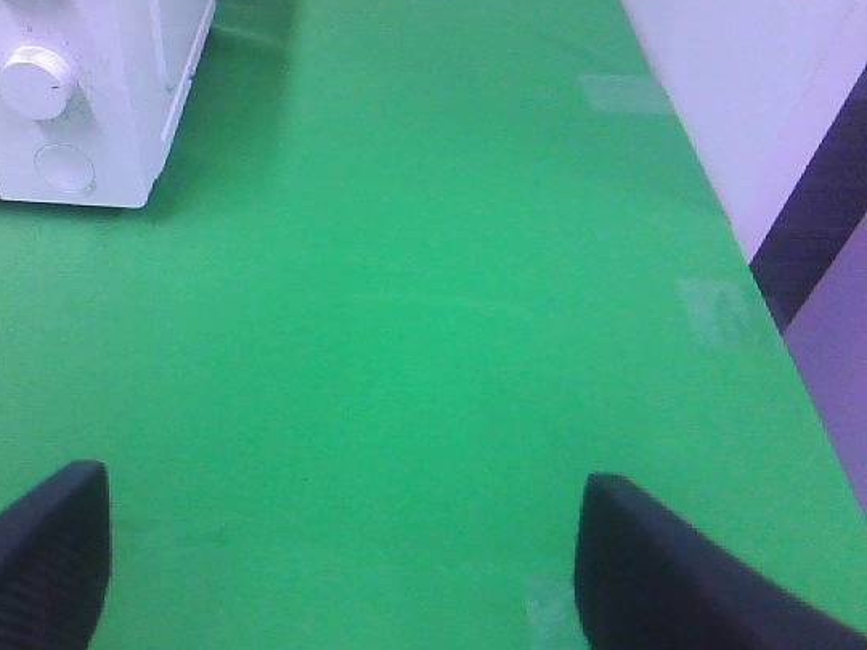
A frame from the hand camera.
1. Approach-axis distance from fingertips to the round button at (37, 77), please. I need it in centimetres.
34.7
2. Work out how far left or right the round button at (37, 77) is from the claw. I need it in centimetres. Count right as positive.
-16.0
